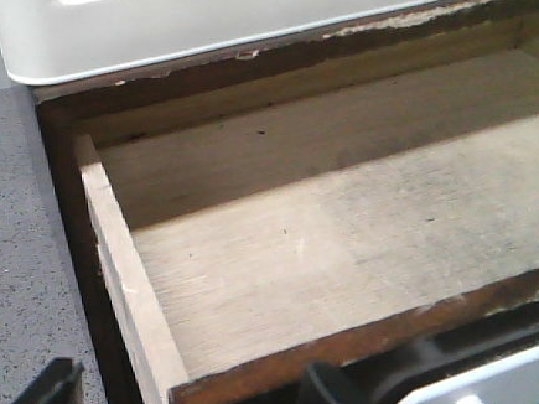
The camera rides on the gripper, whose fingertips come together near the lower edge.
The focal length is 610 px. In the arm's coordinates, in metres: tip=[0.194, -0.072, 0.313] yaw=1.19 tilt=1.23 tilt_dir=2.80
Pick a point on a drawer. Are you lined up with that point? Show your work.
Drawer: at (336, 210)
Where the gripper would land, going straight down: below the picture
Error right in the picture ~ 0.066 m
Error up in the picture ~ 0.169 m
Picture right, in the arm's axes = (cos(yaw), sin(yaw)) = (cos(1.19), sin(1.19)) = (0.372, 0.928)
Picture up, in the arm's axes = (-sin(yaw), cos(yaw)) = (-0.928, 0.372)
Move = error right * picture right + error up * picture up = 0.066 * (0.372, 0.928) + 0.169 * (-0.928, 0.372) = (-0.132, 0.124) m
Goal = tip + move = (0.194, -0.072) + (-0.132, 0.124) = (0.062, 0.052) m
Length of the move = sqrt((-0.132)**2 + 0.124**2) = 0.181 m
Lined up (within 0.02 m)? 0.181 >= 0.02, so no
